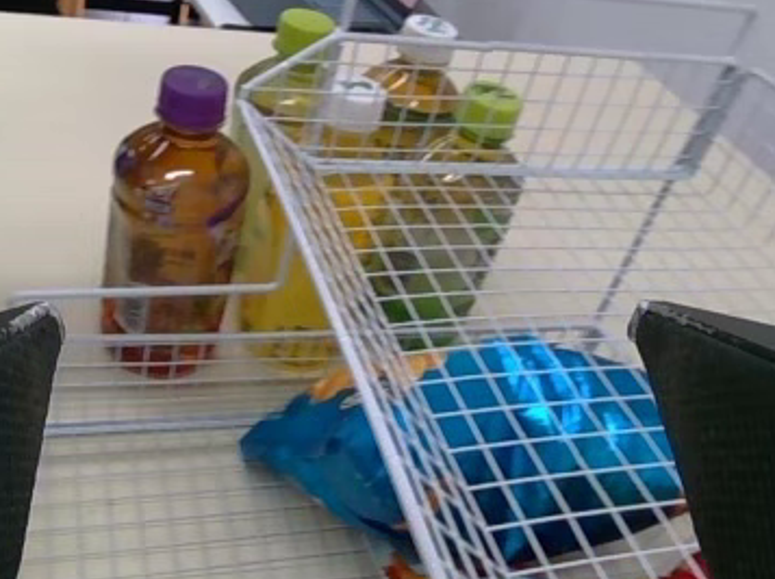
Can you tell me if the purple-capped bottle is right or left of the green cap @ (489, 107) in this shot?
Left
right or left: where does the white cap @ (354, 105) have to go to get to the purple-capped bottle?
Left
Does the green cap @ (489, 107) measure over 6 cm across?
No
